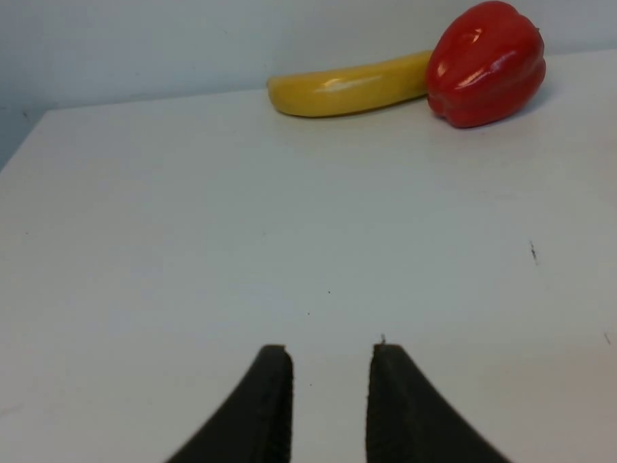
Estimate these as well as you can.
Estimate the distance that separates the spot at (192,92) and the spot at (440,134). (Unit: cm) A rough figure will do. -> 25
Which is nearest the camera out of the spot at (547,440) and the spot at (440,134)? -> spot at (547,440)
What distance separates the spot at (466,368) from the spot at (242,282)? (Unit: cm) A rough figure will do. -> 14
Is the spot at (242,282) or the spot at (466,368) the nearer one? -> spot at (466,368)
